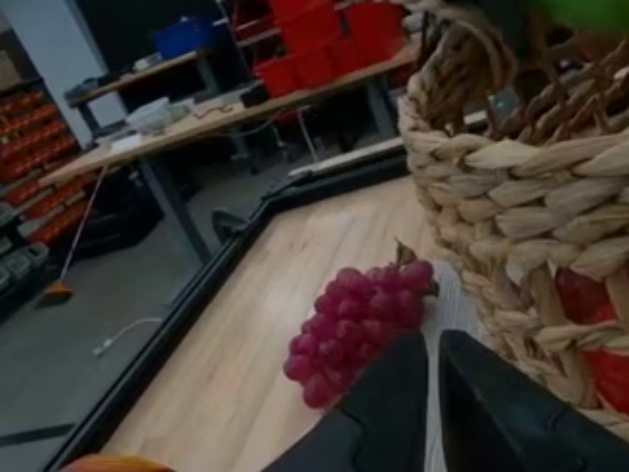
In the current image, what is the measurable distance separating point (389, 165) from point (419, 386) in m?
0.715

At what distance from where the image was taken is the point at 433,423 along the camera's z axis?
1.117 feet

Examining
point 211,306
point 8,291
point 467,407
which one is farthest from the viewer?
point 8,291

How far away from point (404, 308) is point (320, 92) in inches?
79.80

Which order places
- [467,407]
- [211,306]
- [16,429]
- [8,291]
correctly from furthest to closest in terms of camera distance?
[8,291]
[16,429]
[211,306]
[467,407]

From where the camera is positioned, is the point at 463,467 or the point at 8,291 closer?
the point at 463,467

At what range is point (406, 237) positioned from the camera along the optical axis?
595 mm

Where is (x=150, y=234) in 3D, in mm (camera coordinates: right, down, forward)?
(-1180, -9, 4681)

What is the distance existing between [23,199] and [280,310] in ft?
15.142

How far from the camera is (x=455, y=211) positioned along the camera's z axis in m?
0.167

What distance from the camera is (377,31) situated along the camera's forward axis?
87.68 inches

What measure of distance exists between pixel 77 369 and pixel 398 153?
106.35 inches

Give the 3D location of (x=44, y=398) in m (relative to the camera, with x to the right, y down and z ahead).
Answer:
(-1.222, 0.747, 2.951)

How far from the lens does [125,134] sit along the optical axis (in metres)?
3.171

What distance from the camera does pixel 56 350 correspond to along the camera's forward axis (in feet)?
11.167

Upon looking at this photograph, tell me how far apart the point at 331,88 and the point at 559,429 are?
234.5 cm

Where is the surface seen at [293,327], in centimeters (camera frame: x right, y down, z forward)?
(-1.6, 7.8, 52.5)

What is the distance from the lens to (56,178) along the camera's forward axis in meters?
3.089

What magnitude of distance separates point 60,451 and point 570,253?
0.431 metres

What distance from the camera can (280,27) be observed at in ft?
7.556

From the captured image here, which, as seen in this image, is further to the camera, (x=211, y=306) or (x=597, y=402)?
(x=211, y=306)

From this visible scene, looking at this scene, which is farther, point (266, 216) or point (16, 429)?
point (16, 429)

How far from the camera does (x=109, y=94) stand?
5.299m
